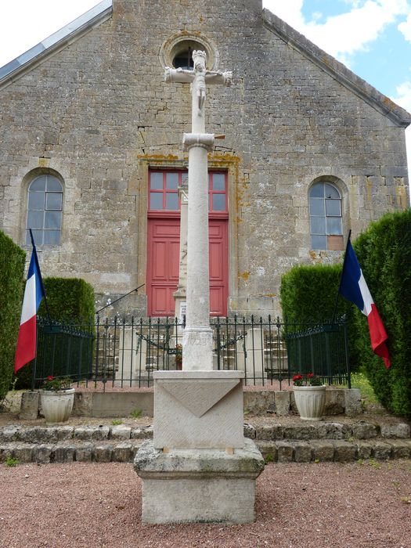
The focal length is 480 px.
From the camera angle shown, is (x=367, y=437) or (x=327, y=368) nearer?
(x=367, y=437)

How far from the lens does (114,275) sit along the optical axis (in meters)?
11.7

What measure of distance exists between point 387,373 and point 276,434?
61.2 inches

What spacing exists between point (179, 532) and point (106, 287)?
899 cm

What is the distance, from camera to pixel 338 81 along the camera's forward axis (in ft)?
42.6

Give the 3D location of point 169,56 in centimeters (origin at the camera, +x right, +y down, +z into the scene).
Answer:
(-96, -578, 1287)

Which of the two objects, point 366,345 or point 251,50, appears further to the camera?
point 251,50

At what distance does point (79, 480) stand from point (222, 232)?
29.4 feet

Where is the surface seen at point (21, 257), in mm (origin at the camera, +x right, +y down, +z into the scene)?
(-2719, -237, 7148)

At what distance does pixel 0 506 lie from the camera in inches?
142

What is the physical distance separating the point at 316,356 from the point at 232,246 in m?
5.34

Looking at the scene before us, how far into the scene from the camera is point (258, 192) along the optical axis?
12.3m

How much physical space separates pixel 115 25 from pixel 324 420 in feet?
38.3

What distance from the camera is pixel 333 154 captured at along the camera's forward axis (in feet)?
41.5

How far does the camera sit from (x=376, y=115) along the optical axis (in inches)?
505

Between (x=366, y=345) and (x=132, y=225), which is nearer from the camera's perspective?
(x=366, y=345)

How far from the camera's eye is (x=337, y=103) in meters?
12.9

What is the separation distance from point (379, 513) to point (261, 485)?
0.97 metres

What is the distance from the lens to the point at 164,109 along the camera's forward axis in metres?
12.6

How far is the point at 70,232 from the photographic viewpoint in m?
11.8

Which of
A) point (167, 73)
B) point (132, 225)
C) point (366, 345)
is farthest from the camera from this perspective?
point (132, 225)

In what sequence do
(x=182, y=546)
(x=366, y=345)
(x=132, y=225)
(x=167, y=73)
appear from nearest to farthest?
(x=182, y=546) < (x=167, y=73) < (x=366, y=345) < (x=132, y=225)

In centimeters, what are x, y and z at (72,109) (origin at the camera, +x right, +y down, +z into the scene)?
(-341, -420, 1238)
